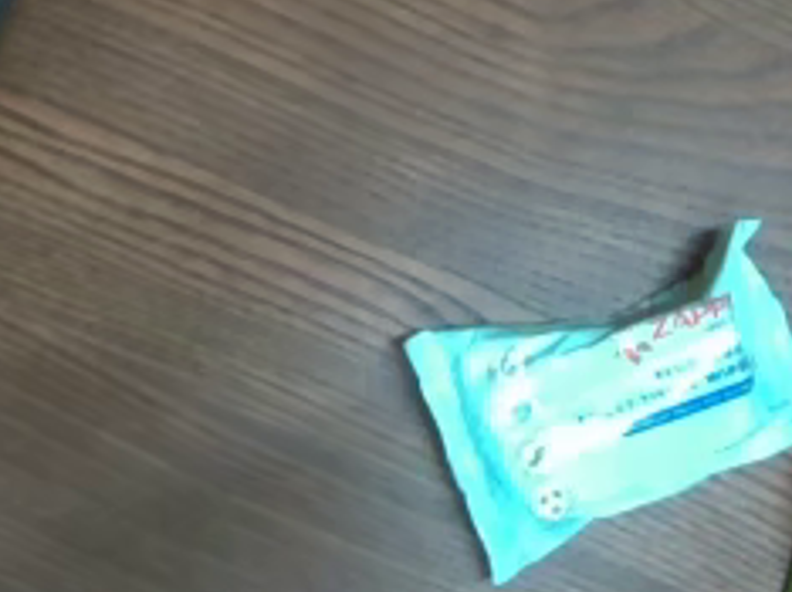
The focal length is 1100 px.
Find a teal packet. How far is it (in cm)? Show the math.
Position in the image: (594, 417)
Endpoints: (448, 463), (790, 335)
Size in pixels = sqrt((790 - 448)**2 + (463 - 335)**2) = 365 px
Physical size ~ 12.4 cm
Depth = focal length * physical size / size in pixels = 1100 * 12.4 / 365 = 37.4 cm
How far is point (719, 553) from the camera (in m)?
0.38
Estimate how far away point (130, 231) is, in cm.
36.9
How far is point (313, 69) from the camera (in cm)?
37.7
